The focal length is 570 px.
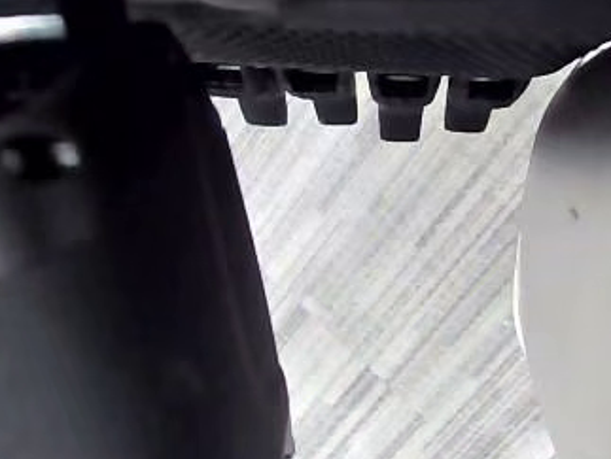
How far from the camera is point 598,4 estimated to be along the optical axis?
56 mm

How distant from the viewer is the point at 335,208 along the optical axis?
809 mm

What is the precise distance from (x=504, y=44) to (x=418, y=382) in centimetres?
79.3

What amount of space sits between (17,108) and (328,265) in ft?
2.59

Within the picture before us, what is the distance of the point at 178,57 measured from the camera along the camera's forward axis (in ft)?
0.22

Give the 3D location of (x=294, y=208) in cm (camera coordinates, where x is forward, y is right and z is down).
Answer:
(84.4, -1.6, -3.1)

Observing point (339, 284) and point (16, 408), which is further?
point (339, 284)

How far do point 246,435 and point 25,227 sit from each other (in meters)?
0.04

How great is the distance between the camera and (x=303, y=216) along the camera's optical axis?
0.84m

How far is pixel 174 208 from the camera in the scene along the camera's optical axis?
6.6 cm

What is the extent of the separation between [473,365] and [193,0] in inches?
30.22

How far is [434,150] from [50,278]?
688mm

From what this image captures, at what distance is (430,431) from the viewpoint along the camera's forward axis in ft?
2.70

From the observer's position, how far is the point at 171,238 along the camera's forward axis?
0.217 feet

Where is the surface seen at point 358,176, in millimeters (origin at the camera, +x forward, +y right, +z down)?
(779, 71, -72)

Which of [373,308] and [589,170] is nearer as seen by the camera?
[589,170]

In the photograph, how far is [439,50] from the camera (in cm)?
7.1

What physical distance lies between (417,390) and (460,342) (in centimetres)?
10.1

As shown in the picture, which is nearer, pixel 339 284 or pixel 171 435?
pixel 171 435

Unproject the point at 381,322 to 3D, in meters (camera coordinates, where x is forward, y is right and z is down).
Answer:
(0.818, 0.107, 0.130)

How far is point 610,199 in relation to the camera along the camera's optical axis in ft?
0.22
